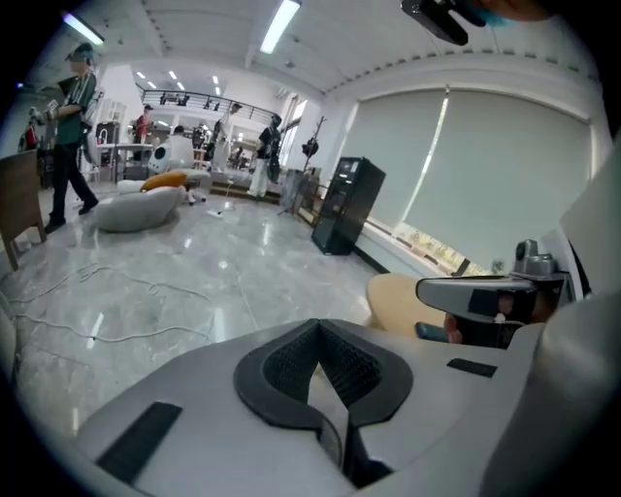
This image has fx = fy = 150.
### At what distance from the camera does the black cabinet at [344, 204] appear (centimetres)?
about 138.8 cm

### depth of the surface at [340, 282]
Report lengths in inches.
about 46.9 in

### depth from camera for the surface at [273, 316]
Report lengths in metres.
about 0.703 m

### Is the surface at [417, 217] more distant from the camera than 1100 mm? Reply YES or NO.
YES

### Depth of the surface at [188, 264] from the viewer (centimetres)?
about 76.8 cm

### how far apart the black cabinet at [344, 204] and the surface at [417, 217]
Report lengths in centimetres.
about 86.5 cm

